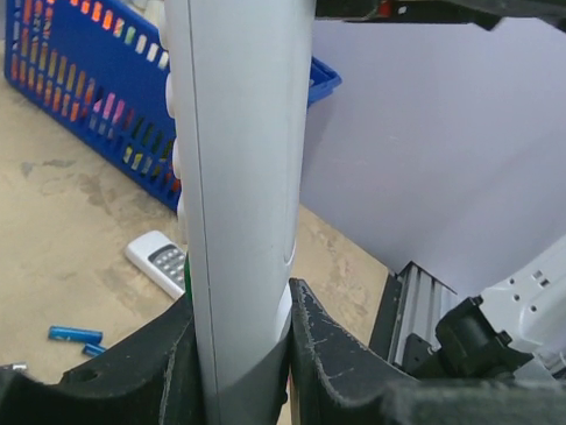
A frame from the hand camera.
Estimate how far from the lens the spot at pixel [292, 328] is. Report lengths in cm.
11
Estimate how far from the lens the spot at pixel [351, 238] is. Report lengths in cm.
82
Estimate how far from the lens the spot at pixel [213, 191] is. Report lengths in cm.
8
